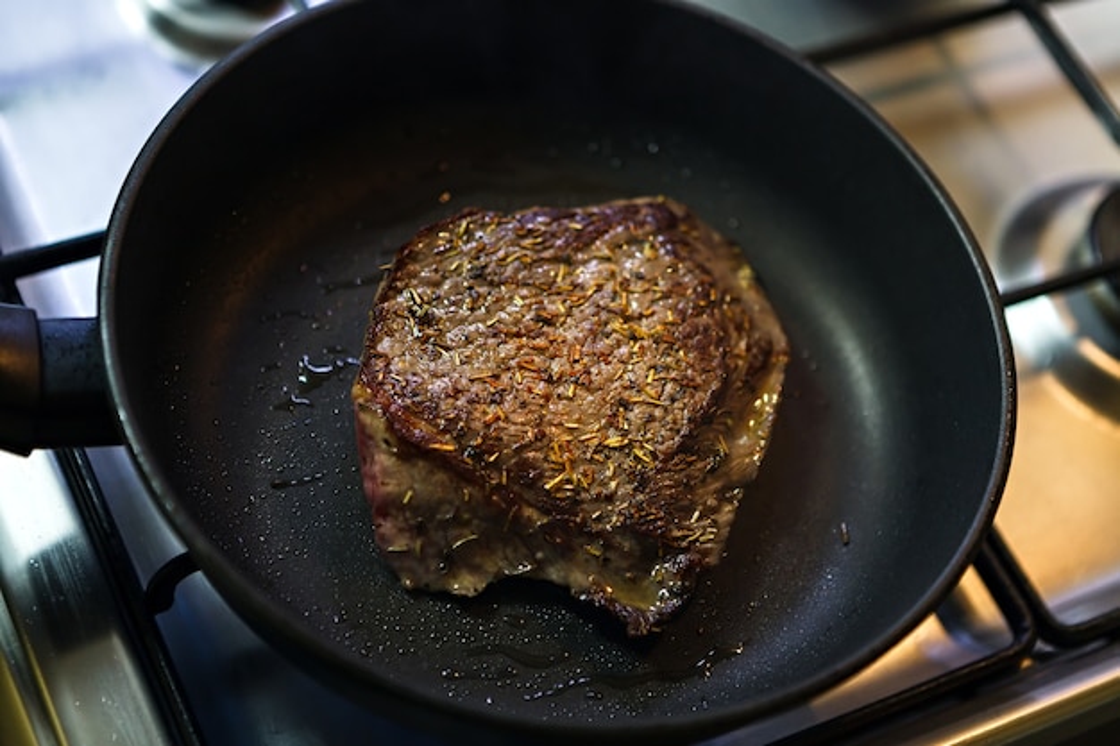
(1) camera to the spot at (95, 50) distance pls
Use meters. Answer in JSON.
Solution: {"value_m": 0.539}
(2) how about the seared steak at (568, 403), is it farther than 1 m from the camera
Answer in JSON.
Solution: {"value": false}
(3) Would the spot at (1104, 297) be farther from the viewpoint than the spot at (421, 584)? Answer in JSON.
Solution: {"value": true}
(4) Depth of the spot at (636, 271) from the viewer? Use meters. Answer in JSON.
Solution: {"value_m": 0.501}
